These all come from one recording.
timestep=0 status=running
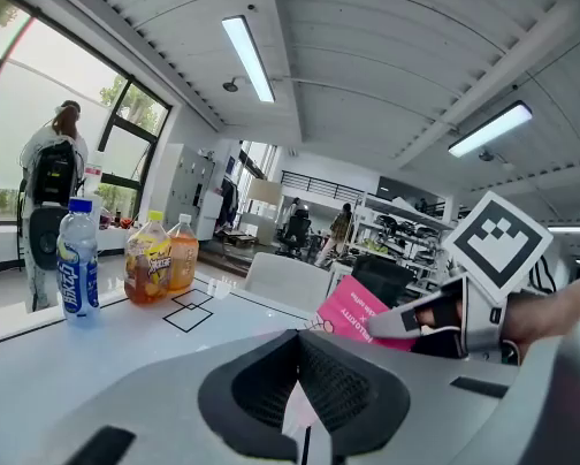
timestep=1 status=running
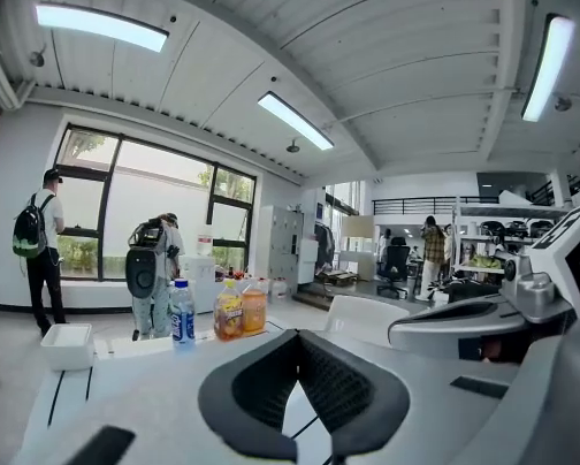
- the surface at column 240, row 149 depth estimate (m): 3.1
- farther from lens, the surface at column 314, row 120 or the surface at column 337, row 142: surface at column 337, row 142
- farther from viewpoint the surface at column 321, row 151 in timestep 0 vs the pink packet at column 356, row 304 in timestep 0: surface at column 321, row 151 in timestep 0
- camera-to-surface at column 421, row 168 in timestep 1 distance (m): 2.6
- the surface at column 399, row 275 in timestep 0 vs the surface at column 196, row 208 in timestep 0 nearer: surface at column 399, row 275 in timestep 0
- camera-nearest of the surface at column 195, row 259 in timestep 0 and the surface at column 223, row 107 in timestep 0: surface at column 195, row 259 in timestep 0
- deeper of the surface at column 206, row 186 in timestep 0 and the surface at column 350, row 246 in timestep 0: surface at column 206, row 186 in timestep 0
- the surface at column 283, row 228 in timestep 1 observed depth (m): 3.4
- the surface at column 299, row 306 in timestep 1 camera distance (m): 3.1
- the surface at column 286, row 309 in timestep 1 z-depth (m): 2.9
